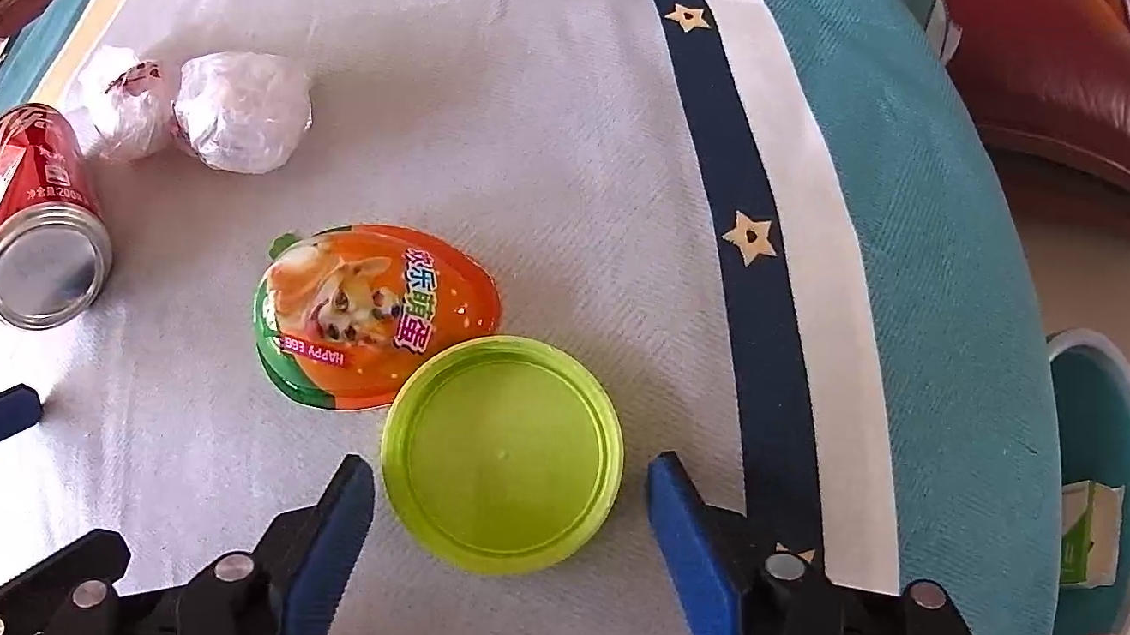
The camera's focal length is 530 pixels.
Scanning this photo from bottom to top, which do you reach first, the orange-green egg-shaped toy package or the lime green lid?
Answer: The lime green lid
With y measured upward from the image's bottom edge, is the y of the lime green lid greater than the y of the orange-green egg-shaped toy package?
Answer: No
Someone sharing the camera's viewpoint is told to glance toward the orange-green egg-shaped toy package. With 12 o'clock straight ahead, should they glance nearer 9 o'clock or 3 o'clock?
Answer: 9 o'clock
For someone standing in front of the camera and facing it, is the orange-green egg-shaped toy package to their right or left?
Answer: Right
